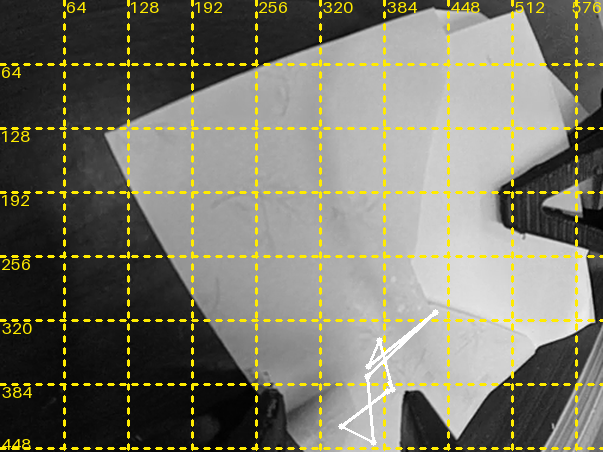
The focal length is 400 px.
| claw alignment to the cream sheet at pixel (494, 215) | 57 mm right; 24 mm up |
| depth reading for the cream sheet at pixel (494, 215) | 141 mm |
